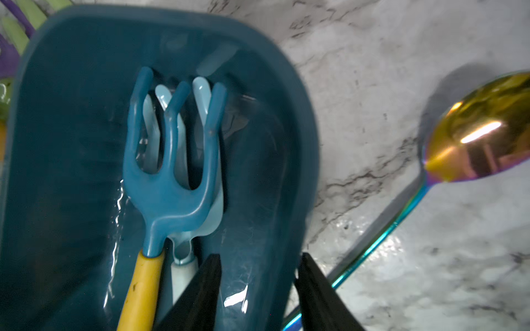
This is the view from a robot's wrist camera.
the yellow handle at (x=141, y=293) left or right of hand:
left
the yellow handle at (x=141, y=293) vertical misalignment, end effector frame:
44 mm down
TCP to the yellow handle at (x=141, y=293) along tool axis:
12 mm
